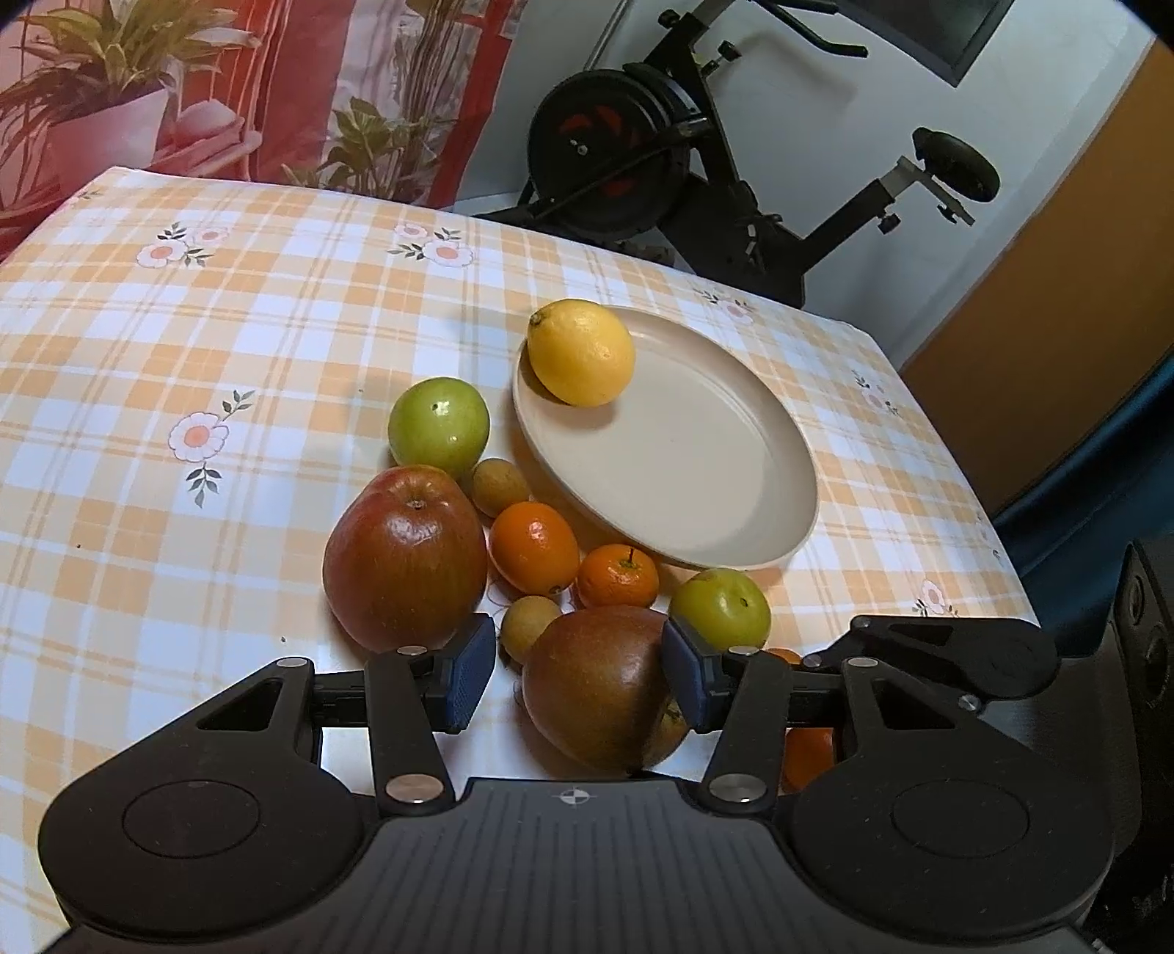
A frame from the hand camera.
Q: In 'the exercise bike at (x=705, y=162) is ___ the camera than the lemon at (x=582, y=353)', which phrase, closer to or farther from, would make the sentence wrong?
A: Closer to
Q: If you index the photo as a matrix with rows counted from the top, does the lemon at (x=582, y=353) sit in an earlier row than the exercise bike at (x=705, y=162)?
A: No
